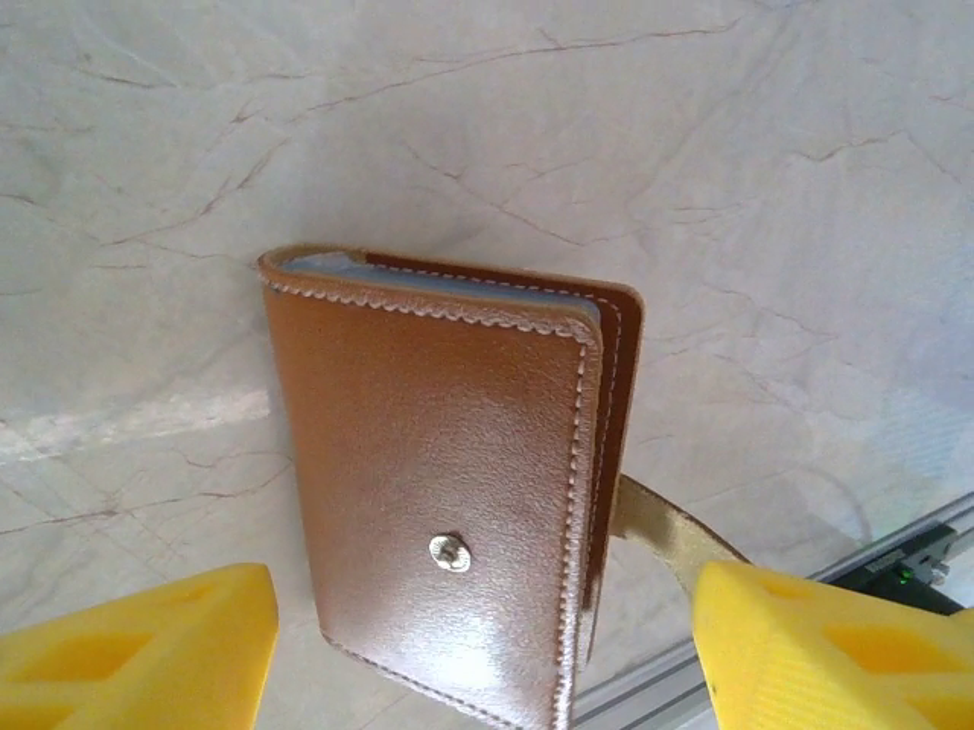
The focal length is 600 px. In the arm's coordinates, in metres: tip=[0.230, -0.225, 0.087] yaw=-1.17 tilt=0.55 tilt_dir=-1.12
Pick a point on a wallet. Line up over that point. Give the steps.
Wallet: at (458, 394)
Where the gripper would land: (401, 494)
Gap right in the picture ≈ 0.009 m
Gap up in the picture ≈ 0.023 m
Picture right, in the arm's axes = (cos(yaw), sin(yaw)) = (cos(-1.17), sin(-1.17)) = (0.390, -0.921)
Picture up, in the arm's axes = (-sin(yaw), cos(yaw)) = (0.921, 0.390)
Move = gap right × picture right + gap up × picture up = 0.009 × (0.390, -0.921) + 0.023 × (0.921, 0.390) = (0.025, 0.001) m
Goal = tip + move = (0.230, -0.225) + (0.025, 0.001) = (0.255, -0.224) m
Distance to move = √(0.025² + 0.001²) = 0.025 m
Lined up before the move (within 0.02 m)? 0.025 ≥ 0.02, so no
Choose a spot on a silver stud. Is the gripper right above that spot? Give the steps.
Silver stud: at (448, 548)
Where the gripper would land: (401, 494)
Gap right in the picture ≈ 0.007 m
Gap up in the picture ≈ -0.012 m
Picture right, in the arm's axes = (cos(yaw), sin(yaw)) = (cos(-1.17), sin(-1.17)) = (0.390, -0.921)
Picture up, in the arm's axes = (-sin(yaw), cos(yaw)) = (0.921, 0.390)
Move = gap right × picture right + gap up × picture up = 0.007 × (0.390, -0.921) + (-0.012) × (0.921, 0.390) = (-0.008, -0.011) m
Goal = tip + move = (0.230, -0.225) + (-0.008, -0.011) = (0.222, -0.236) m
Distance to move = √((-0.008)² + (-0.011)²) = 0.014 m
Lined up (within 0.02 m)? 0.014 < 0.02, so yes
